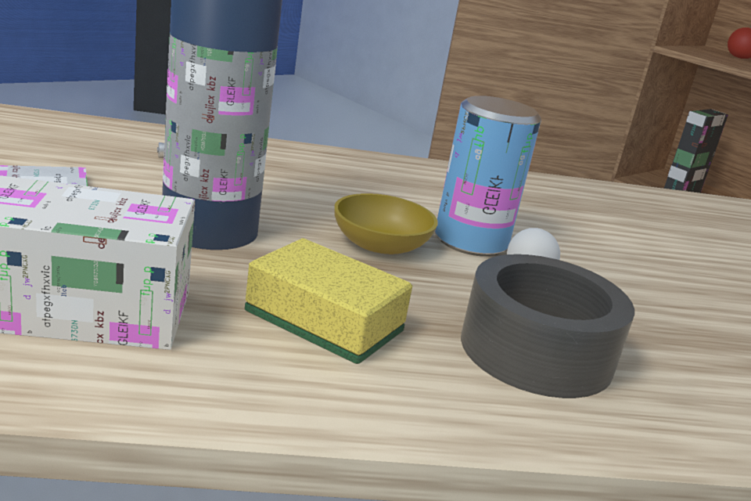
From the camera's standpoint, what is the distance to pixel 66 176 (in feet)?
2.133

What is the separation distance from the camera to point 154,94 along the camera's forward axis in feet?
11.873

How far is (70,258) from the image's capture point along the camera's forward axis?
0.434m

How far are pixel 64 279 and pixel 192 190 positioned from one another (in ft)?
0.495

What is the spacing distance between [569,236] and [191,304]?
0.378 metres

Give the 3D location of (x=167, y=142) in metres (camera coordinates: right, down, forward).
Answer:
(-0.153, -0.079, 0.574)

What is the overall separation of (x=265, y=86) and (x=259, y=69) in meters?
0.016

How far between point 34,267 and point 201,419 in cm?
12.8

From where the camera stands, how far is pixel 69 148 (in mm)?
735

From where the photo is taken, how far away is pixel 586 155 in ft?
5.689

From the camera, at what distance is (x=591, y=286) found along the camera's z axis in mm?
533

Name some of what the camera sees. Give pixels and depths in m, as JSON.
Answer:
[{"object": "bowl", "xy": [384, 220], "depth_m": 0.675}]

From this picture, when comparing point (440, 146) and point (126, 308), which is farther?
point (440, 146)

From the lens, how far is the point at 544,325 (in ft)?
1.525

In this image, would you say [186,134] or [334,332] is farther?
[186,134]

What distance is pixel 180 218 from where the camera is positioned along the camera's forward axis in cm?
46.7

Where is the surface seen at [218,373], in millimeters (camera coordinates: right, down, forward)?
(-90, 70, 451)

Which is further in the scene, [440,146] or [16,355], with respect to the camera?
[440,146]
